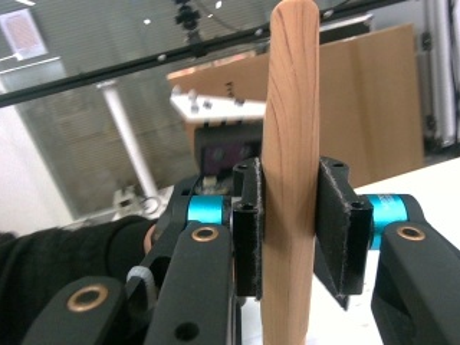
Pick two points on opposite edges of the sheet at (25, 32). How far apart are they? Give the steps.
True size: about 21.8 cm
Edges: (7, 41), (36, 28)
Size in the image = sqrt((36 - 7)^2 + (41 - 28)^2) = 32 px
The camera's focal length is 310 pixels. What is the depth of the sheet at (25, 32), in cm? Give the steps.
Distance from the camera = focal length * true size / size in the image = 310 * 21.8 / 32 = 211.2 cm
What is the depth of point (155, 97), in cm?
243.9
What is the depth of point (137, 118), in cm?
246.5
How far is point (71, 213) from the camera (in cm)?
259.2
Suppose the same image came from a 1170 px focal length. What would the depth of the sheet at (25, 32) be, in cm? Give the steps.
Distance from the camera = focal length * true size / size in the image = 1170 * 21.8 / 32 = 797.1 cm
